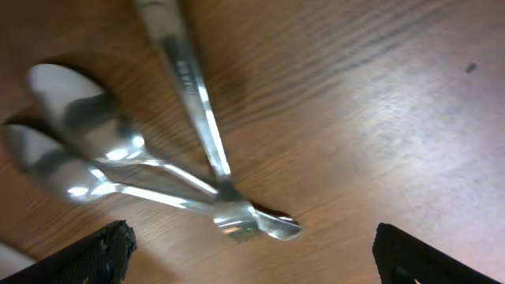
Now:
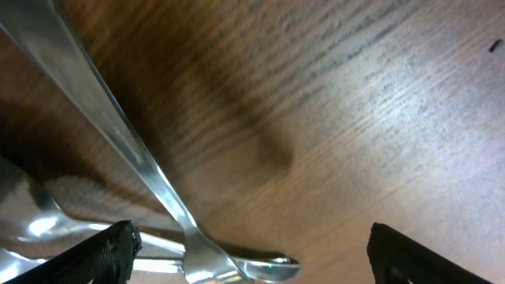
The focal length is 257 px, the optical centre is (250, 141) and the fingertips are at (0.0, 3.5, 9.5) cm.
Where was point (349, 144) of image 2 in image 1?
[354, 128]
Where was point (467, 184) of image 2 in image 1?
[442, 176]
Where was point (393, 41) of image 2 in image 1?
[396, 54]
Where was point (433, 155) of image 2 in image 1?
[418, 147]
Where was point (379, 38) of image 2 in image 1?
[386, 50]
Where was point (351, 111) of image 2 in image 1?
[359, 102]
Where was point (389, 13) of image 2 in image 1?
[396, 34]
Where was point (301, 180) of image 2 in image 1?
[314, 152]
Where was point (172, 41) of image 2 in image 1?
[244, 32]
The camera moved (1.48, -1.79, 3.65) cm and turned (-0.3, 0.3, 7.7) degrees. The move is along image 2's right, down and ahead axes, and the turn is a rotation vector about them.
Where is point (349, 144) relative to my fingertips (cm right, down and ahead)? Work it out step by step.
Same point in image 1: (354, 128)
Lens distortion: small
With the camera's turn undone = (354, 128) rotated by (0.3, -0.3, -7.7) degrees = (350, 113)
Disparity in y = 113 - 144 = -31 px
Pixels from centre = 113 - 141 = -28 px
Depth = (focal length × move down - pixels from centre × move ahead) / disparity = (257 × (-1.79) - (-28) × 3.65) / (-31) = (-460.03 - (-102.2)) / (-31) = -357.83 / (-31) = 11.5 cm
Right of the camera = (x - centre x) × depth / focal length = (349 - 250) × 11.5 / 257 = 4.4 cm
Down from the camera = (y - centre y) × depth / focal length = (144 - 141) × 11.5 / 257 = 0.1 cm
From the fingertips = (right, down, depth) - fingertips = (4.4, 0.1, 11.5) - (0.0, 3.5, 9.5) = (4.4, -3.4, 2.0) cm
Between the fingers? no
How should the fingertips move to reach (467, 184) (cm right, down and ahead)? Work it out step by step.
Same point in image 1: (442, 176)
Lens distortion: small
With the camera's turn undone = (442, 176) rotated by (0.3, -0.3, -7.7) degrees = (443, 149)
Disparity in y = 149 - 184 = -35 px
Pixels from centre = 149 - 141 = 8 px
Depth = (focal length × move down - pixels from centre × move ahead) / disparity = (257 × (-1.79) - 8 × 3.65) / (-35) = (-460.03 - 29.2) / (-35) = -489.23 / (-35) = 14.0 cm
Right of the camera ≈ 12.0 cm
Down from the camera ≈ 2.4 cm
From the fingertips = (right, down, depth) - fingertips = (12.0, 2.4, 14.0) - (0.0, 3.5, 9.5) = (12.0, -1.1, 4.5) cm
Between the fingers? no
